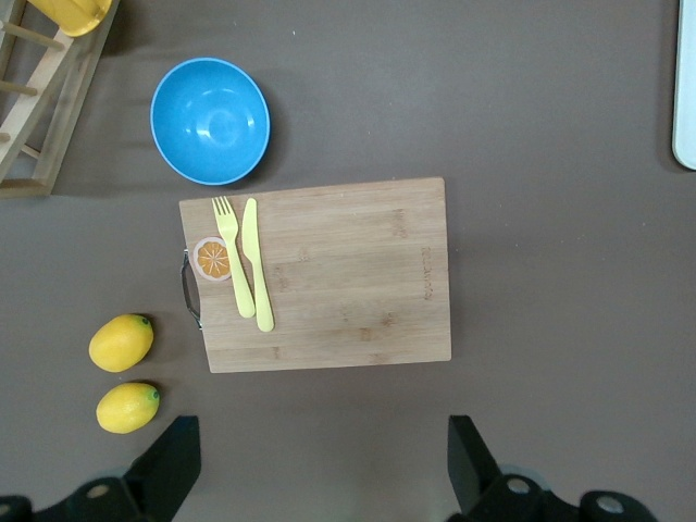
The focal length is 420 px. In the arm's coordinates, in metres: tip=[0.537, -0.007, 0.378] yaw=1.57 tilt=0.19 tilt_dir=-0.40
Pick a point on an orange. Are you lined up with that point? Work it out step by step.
Orange: at (211, 261)
Going straight down, the gripper lands at: (365, 236)
Error right in the picture ≈ -0.198 m
Error up in the picture ≈ -0.030 m
Picture right, in the arm's axes = (cos(yaw), sin(yaw)) = (cos(1.57), sin(1.57)) = (0.001, 1.000)
Picture up, in the arm's axes = (-sin(yaw), cos(yaw)) = (-1.000, 0.001)
Move = error right × picture right + error up × picture up = -0.198 × (0.001, 1.000) + (-0.030) × (-1.000, 0.001) = (0.030, -0.198) m
Goal = tip + move = (0.537, -0.007) + (0.030, -0.198) = (0.567, -0.205) m
Distance to move = √(0.030² + (-0.198)²) = 0.200 m
Lined up (within 0.02 m)? 0.200 ≥ 0.02, so no
